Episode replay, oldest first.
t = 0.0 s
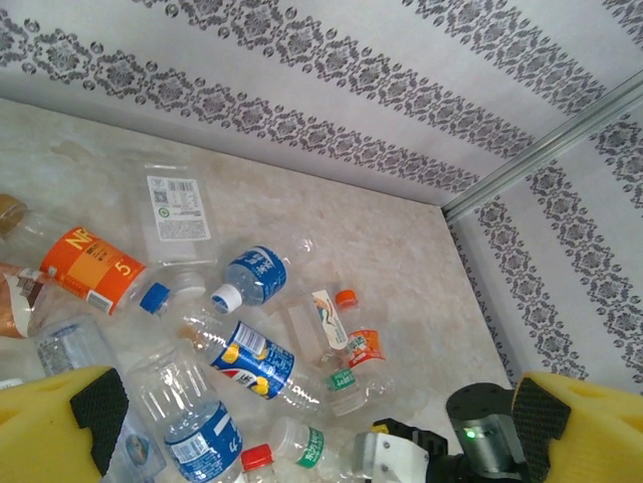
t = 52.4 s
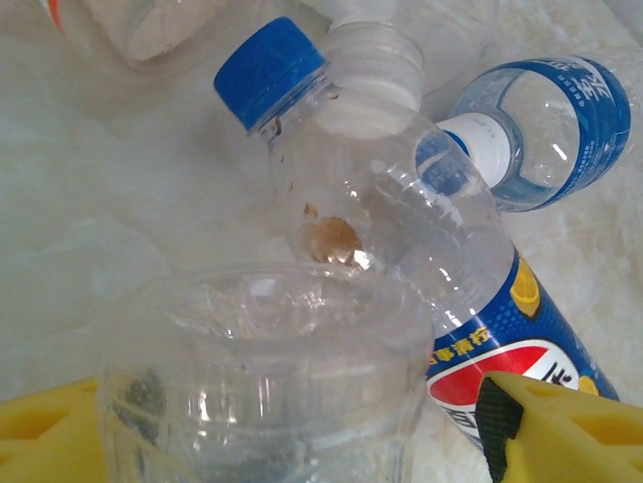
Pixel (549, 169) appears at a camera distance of 146 mm.
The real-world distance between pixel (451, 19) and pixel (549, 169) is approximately 120 mm.
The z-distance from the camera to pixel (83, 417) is 67 mm.
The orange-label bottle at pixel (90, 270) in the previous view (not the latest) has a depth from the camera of 364 mm.
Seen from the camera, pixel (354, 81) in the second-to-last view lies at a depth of 565 mm.
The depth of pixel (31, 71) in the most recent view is 114 mm.
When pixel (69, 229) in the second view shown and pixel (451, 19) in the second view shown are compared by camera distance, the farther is pixel (451, 19) in the second view shown.
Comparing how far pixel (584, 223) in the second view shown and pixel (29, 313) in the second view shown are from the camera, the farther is pixel (584, 223) in the second view shown.
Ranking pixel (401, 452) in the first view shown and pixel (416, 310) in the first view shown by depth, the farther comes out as pixel (416, 310) in the first view shown.
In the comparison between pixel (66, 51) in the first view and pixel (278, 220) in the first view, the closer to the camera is pixel (66, 51) in the first view.
